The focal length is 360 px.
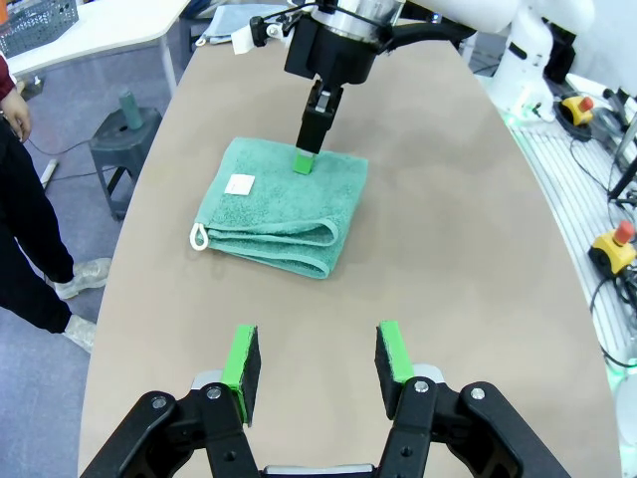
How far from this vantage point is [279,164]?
0.46 meters

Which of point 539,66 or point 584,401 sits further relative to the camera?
point 539,66

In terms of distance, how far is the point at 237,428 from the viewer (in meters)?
0.08

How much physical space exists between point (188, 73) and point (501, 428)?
737mm

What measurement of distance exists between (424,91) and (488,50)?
230.3 centimetres

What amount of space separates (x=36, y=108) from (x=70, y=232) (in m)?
1.57

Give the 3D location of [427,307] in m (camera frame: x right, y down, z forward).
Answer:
(0.119, 0.065, 0.372)

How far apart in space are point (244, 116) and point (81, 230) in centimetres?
138.5

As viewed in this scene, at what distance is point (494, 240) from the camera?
426 millimetres

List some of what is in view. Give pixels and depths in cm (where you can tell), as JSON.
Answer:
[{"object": "grey lattice basket", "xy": [40, 19]}, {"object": "stool", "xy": [123, 148], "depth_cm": 117.4}, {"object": "folded sea-green towel", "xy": [283, 205], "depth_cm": 42.8}]

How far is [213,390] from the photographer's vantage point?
0.10m

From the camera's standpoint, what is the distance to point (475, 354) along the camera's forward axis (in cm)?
34.3

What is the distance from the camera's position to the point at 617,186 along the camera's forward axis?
599 millimetres

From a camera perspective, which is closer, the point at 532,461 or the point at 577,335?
the point at 532,461

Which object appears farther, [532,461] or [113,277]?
[113,277]

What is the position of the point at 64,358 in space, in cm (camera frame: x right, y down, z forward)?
(-99.8, 44.6, 113.4)

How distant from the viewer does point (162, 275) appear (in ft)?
1.25

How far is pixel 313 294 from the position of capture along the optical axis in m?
0.38
